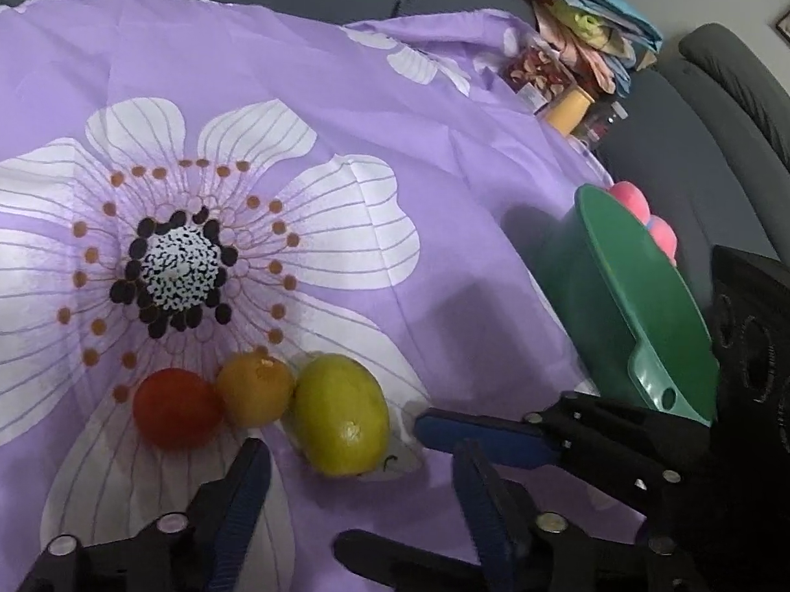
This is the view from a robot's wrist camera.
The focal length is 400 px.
Scanning the photo from its left edge to its right, does the centre come before or after the green bowl at pixel 631,317?
(1) after
(2) before
2
Were the photo reflected across its horizontal midline, where would the purple flowered cloth at pixel 94,192 end up, left or right?
(1) left
(2) right
1
